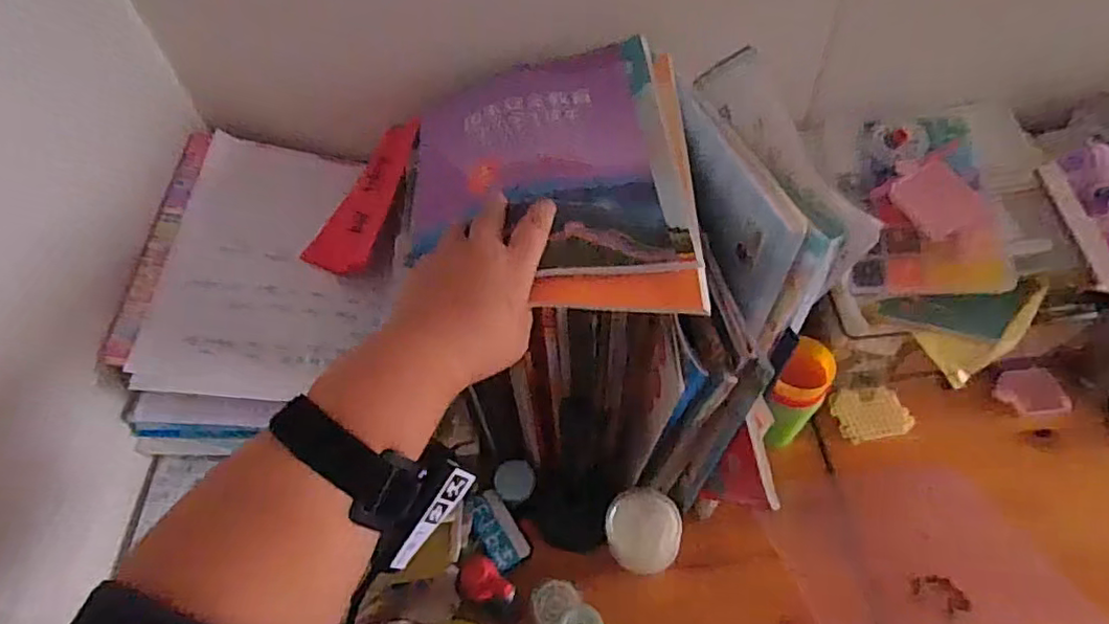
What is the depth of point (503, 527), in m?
0.593
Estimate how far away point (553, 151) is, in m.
0.463
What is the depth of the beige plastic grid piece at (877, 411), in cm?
65.0
